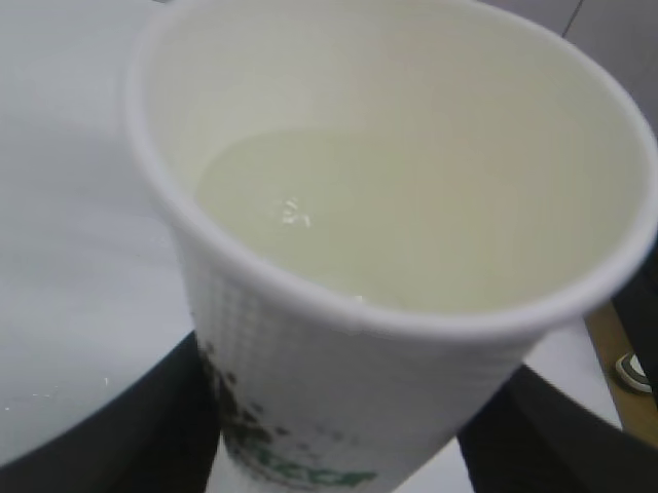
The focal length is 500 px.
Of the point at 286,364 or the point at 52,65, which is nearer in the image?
the point at 286,364

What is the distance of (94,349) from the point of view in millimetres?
217

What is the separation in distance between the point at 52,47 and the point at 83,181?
0.175 m

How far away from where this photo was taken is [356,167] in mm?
124

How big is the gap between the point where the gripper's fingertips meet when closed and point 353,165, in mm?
48

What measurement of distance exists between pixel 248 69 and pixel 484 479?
9.2 centimetres

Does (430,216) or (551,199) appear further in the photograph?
(430,216)

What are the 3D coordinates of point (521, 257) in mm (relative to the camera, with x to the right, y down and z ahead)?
(37, 5, 98)

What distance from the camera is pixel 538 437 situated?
7.5 cm

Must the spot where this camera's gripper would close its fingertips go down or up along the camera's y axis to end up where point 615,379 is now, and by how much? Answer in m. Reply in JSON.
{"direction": "down", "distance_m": 0.048}

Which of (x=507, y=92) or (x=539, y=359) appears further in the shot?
(x=539, y=359)

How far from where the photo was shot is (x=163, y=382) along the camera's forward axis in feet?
0.296

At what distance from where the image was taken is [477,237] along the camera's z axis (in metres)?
0.112

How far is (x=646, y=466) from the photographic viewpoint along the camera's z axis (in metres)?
0.065

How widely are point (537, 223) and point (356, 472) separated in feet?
0.185

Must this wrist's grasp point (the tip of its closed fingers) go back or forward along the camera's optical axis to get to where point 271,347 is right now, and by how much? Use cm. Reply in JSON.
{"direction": "back", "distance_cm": 5.6}

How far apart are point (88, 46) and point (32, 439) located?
33.4 cm

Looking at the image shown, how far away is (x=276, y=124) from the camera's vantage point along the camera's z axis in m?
0.112

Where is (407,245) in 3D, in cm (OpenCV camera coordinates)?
(2.0, 0.4, 13.1)

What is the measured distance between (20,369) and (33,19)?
350 millimetres

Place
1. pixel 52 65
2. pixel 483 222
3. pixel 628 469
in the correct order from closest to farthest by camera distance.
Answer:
pixel 628 469 < pixel 483 222 < pixel 52 65

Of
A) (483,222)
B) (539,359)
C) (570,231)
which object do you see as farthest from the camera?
(539,359)

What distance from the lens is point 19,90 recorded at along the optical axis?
13.68 inches

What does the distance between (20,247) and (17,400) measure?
0.085 m

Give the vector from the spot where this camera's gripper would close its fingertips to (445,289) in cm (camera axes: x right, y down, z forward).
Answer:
(2.6, -1.7, 0.4)

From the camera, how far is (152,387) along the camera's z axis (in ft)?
0.290

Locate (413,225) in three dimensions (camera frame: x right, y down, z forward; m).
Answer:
(0.021, -0.001, 0.127)
